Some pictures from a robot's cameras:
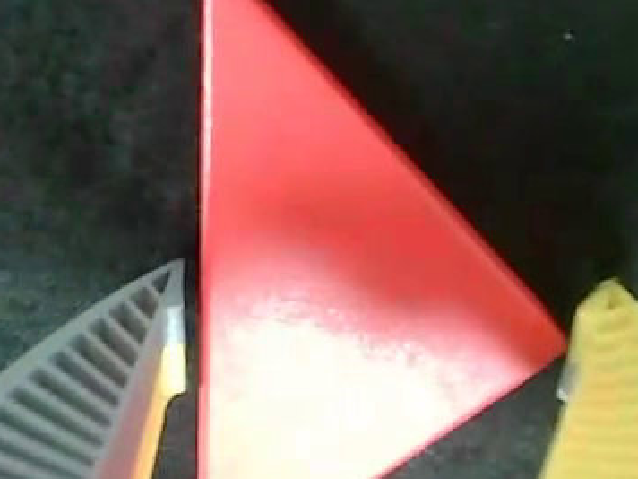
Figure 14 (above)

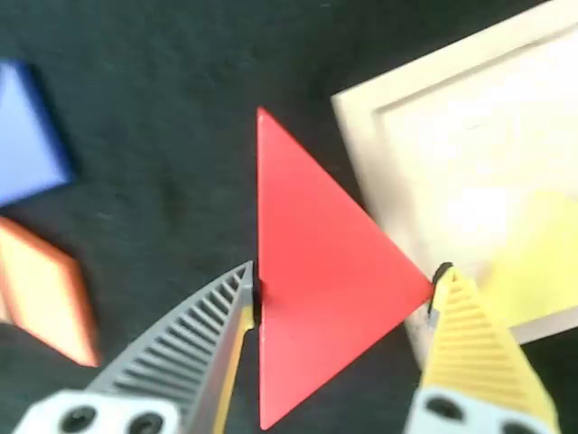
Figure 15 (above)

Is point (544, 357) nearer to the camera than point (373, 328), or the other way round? point (373, 328)
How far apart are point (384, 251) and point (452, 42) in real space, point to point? 3.4 inches
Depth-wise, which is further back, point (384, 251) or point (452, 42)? point (452, 42)
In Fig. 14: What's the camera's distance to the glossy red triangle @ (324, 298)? 4.2 inches
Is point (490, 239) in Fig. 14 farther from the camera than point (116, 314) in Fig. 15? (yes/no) no
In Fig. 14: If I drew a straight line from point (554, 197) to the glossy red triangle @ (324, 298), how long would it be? 1.2 inches
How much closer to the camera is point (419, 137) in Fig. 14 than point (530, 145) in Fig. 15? 2.2 inches
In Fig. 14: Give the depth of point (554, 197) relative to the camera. 4.0 inches
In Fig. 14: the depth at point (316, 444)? 4.6 inches
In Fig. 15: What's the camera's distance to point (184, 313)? 3.9 inches
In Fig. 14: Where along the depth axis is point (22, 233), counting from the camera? 4.3 inches
